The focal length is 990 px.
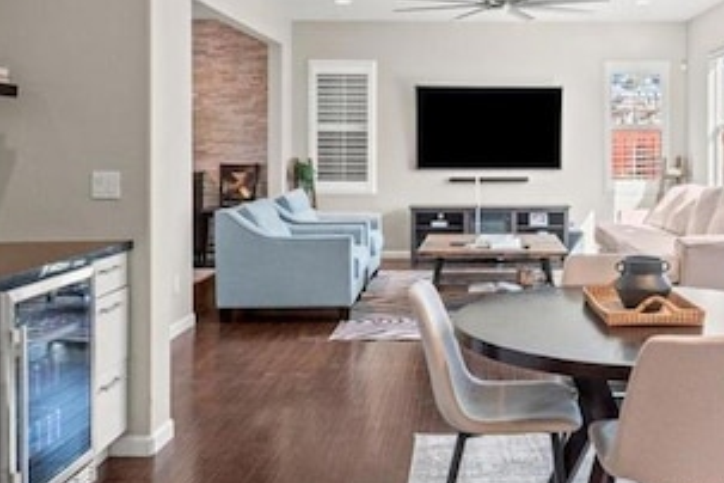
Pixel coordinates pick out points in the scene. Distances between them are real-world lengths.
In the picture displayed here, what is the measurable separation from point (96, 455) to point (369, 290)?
517 centimetres

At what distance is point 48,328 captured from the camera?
3411 mm

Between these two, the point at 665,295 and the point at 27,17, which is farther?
the point at 27,17

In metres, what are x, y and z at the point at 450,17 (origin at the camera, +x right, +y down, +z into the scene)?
(0.94, -2.33, 10.40)

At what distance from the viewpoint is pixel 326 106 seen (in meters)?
11.1

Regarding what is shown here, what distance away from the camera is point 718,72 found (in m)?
9.53

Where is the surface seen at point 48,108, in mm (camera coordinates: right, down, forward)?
(-1274, -545, 4308)

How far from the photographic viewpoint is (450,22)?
10.8 meters

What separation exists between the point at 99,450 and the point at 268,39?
663 centimetres

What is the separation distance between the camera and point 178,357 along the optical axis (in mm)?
6411

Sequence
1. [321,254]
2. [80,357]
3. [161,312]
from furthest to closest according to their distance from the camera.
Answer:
[321,254]
[161,312]
[80,357]

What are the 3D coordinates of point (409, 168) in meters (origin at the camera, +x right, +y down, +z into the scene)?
(0.54, -0.81, 11.07)

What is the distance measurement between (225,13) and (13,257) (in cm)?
499

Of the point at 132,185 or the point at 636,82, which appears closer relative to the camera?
the point at 132,185

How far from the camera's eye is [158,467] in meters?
4.12

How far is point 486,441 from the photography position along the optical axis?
14.3 ft

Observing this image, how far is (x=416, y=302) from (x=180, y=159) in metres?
4.66

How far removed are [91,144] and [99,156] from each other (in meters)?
0.06

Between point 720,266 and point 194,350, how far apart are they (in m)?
3.37

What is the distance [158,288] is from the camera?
4.37m

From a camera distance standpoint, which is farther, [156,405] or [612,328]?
[156,405]

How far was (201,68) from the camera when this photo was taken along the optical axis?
1115 cm

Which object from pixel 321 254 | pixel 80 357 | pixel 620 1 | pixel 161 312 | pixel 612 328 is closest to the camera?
pixel 612 328
